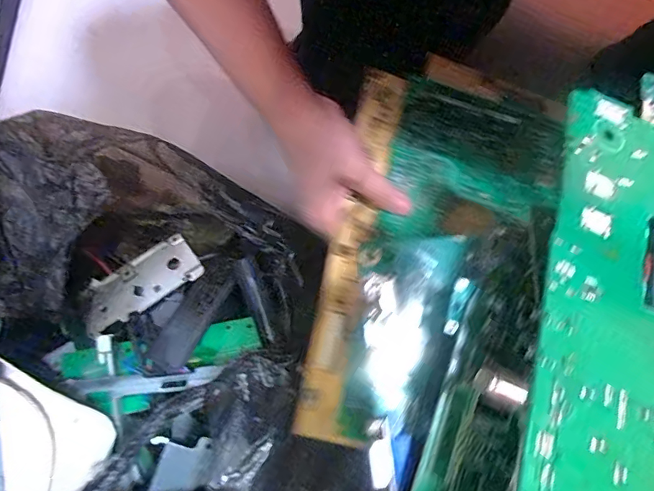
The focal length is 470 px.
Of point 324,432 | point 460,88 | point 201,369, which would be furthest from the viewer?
point 460,88

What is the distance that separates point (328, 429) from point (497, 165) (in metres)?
0.227

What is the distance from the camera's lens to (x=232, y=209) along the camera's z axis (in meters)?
0.385

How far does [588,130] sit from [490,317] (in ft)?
0.230

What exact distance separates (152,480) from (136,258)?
195mm

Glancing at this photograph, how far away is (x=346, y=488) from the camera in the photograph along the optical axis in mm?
299

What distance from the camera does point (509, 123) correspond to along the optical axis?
0.382 metres

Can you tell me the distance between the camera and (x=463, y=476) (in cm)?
15.9

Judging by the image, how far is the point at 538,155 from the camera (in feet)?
1.224

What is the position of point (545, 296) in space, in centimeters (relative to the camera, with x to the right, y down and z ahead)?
(6.3, 1.5, 14.1)

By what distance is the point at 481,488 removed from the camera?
0.519ft

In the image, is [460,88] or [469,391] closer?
[469,391]

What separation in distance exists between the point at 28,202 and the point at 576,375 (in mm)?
386

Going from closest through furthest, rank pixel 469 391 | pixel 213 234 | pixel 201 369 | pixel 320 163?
1. pixel 469 391
2. pixel 320 163
3. pixel 201 369
4. pixel 213 234

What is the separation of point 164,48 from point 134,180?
0.742 ft

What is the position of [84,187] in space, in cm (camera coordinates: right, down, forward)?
(-19.0, -4.6, 35.8)

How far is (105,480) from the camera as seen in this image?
28.3cm

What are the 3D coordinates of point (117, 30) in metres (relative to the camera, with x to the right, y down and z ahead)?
(-0.232, -0.239, 0.509)

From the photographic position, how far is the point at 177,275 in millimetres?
426

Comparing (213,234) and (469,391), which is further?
(213,234)

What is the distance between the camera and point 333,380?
0.286 meters

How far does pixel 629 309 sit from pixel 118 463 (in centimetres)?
28.7

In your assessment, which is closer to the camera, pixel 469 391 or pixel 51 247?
pixel 469 391
